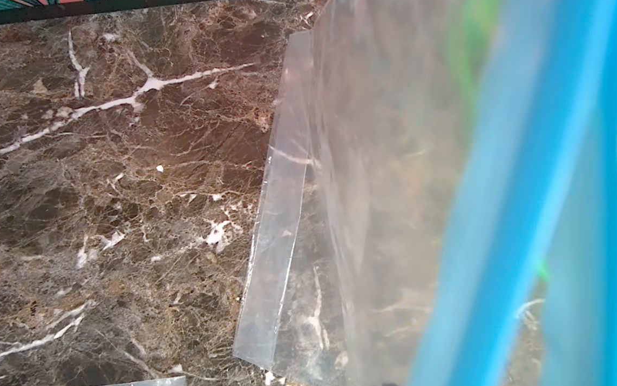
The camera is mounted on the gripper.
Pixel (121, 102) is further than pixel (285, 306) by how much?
0.062 metres
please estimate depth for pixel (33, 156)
0.404 metres
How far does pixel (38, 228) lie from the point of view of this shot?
0.387 metres
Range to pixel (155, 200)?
0.383 metres
